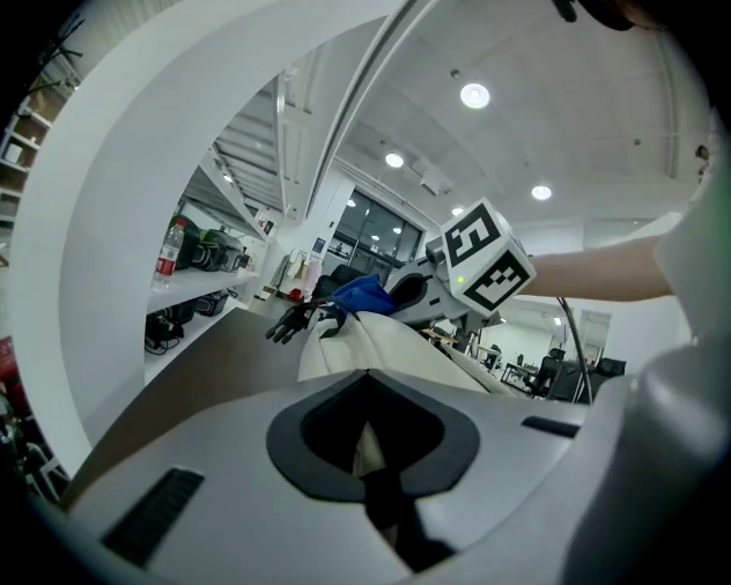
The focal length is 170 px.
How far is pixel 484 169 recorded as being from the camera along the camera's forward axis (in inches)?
154.66

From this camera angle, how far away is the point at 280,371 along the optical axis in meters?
0.309

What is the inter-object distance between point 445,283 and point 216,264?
1348mm

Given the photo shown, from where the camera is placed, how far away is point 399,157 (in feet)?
13.397

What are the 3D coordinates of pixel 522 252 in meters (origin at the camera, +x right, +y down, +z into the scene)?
(0.127, -0.031, 0.111)

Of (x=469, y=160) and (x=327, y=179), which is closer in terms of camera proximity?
(x=469, y=160)

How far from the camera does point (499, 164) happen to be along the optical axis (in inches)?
138.21

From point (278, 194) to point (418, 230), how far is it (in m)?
6.340

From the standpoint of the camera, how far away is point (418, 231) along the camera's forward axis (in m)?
6.765

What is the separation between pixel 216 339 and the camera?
291 mm

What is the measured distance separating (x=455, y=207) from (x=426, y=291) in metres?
7.454

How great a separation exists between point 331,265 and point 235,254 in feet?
14.849

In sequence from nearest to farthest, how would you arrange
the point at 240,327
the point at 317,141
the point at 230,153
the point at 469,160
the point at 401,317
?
the point at 401,317 < the point at 240,327 < the point at 230,153 < the point at 317,141 < the point at 469,160

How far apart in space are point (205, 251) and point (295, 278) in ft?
14.238

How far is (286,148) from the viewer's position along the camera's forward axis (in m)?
2.053

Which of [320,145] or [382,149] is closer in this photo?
[320,145]

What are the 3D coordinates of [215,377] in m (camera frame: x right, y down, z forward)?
(-0.229, 0.133, 0.204)

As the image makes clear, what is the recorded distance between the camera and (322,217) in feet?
16.887

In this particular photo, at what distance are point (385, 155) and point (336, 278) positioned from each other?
5.802 metres

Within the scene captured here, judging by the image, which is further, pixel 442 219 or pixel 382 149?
pixel 442 219

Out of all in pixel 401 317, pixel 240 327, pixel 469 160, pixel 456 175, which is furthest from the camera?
pixel 456 175

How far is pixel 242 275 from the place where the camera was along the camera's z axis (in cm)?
136.7

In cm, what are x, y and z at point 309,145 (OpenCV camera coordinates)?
(-67.3, -176.1, 163.2)
